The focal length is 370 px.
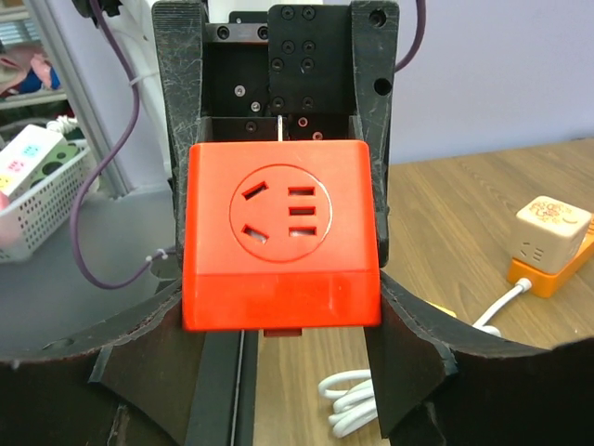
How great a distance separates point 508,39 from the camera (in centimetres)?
68.8

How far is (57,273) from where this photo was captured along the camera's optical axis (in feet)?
1.92

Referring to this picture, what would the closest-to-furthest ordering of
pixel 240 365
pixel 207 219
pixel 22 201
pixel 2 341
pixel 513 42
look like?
pixel 207 219
pixel 240 365
pixel 2 341
pixel 22 201
pixel 513 42

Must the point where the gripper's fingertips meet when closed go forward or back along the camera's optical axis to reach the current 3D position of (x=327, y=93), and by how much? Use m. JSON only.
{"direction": "forward", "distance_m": 0.021}

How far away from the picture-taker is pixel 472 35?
68.3 cm

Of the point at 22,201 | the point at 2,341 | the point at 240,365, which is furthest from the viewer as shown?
the point at 22,201

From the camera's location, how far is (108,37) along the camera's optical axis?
1.375 feet

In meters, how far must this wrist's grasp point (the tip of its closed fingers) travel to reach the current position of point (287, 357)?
0.27

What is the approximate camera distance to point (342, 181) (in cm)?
11.5

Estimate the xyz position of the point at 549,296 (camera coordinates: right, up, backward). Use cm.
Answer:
(27.6, -7.8, -39.8)

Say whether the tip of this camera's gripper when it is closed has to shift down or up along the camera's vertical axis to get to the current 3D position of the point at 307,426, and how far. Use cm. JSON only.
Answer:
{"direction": "down", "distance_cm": 15.9}

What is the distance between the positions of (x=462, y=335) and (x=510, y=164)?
2.274 ft

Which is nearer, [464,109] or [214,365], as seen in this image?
[214,365]

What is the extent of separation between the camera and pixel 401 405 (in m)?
0.09

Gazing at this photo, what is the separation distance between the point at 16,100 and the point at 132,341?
2972mm

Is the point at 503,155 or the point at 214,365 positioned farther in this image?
the point at 503,155

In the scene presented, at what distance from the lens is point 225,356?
398 mm

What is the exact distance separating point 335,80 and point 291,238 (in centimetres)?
9.5

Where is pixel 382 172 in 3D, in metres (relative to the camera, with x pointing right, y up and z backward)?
(0.034, 0.021, -0.146)

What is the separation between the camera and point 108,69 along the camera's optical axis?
67.5cm

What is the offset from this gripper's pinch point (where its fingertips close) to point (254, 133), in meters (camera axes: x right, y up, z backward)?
(-0.017, 0.065, -0.034)

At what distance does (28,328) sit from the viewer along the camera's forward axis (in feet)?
1.60

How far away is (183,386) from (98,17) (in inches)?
17.50

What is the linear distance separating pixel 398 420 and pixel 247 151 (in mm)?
87

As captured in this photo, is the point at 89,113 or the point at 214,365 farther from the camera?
the point at 89,113

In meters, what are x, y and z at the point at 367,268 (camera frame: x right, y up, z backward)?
(0.020, -0.013, -0.108)
